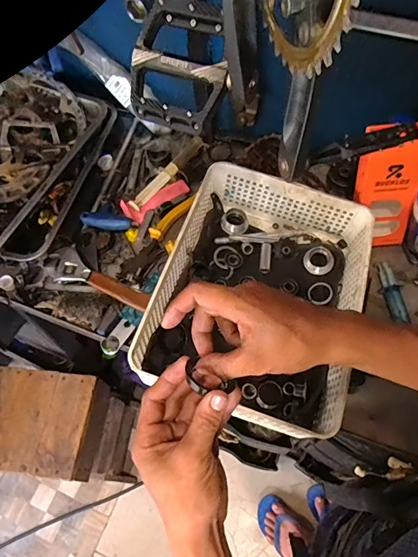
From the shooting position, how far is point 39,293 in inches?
25.07

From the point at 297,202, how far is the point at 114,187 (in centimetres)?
32.8

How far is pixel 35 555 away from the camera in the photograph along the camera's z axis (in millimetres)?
1215

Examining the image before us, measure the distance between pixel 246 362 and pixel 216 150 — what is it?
502 mm

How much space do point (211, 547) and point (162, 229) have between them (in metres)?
0.46

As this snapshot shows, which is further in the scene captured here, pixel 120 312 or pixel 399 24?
pixel 120 312

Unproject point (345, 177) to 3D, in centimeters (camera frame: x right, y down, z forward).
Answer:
(22.4, -16.5, 65.8)

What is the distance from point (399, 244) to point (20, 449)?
96.1 centimetres

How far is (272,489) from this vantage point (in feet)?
4.05

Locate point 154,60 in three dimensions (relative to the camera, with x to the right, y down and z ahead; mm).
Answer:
(-49, -197, 369)

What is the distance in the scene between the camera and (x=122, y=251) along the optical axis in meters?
0.67

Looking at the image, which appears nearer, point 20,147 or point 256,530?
point 20,147

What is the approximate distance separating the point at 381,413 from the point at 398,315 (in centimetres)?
13.8

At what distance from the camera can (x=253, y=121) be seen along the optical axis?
0.68m

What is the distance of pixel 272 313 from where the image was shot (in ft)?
1.07

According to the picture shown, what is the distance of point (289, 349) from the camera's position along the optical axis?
328 millimetres

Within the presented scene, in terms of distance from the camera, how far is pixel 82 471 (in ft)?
3.26

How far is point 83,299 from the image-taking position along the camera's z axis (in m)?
0.60

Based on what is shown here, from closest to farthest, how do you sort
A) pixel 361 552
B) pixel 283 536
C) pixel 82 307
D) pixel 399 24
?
1. pixel 361 552
2. pixel 399 24
3. pixel 82 307
4. pixel 283 536

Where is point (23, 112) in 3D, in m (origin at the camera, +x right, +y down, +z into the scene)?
(-0.310, -0.278, 0.687)

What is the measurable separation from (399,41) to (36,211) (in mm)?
571

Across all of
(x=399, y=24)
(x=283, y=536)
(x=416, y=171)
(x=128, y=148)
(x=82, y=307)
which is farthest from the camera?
(x=283, y=536)

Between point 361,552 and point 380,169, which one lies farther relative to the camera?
point 380,169
